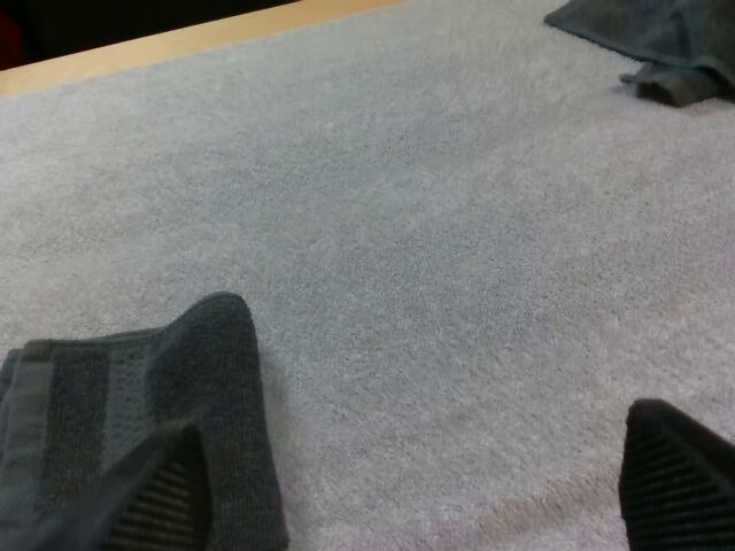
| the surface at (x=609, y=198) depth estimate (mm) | 454 |
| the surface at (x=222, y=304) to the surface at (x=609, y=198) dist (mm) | 256 |
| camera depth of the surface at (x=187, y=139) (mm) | 531 |
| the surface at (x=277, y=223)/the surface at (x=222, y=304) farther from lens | surface at (x=277, y=223) |
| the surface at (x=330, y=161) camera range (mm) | 500 |
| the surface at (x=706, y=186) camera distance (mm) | 454 |
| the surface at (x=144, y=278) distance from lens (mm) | 440 |
